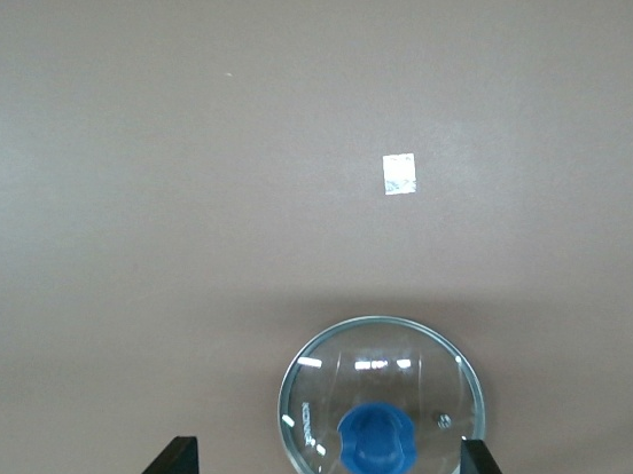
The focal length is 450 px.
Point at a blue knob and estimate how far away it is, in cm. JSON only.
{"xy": [376, 432], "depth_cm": 32.6}
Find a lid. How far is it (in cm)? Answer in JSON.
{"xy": [353, 437], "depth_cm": 32.5}
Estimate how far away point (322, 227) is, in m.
0.36
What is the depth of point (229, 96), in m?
0.35
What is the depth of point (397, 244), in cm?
35.6
